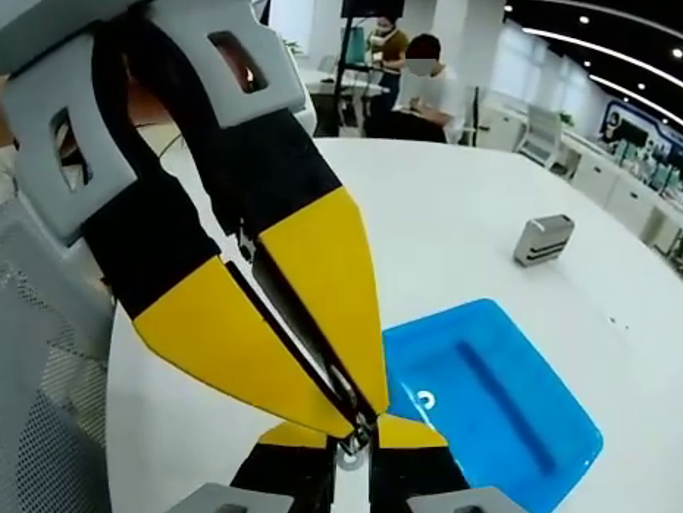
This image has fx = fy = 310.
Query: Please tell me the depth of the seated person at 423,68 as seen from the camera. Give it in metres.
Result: Approximately 1.742 m
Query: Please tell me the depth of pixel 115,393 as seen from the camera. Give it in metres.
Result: Approximately 0.185 m
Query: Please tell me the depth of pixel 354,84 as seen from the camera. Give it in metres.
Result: Approximately 1.908 m
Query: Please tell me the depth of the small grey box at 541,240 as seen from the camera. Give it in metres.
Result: Approximately 0.364 m
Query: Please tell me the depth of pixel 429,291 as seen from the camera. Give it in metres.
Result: Approximately 0.330 m
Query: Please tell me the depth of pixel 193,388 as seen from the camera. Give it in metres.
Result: Approximately 0.208 m
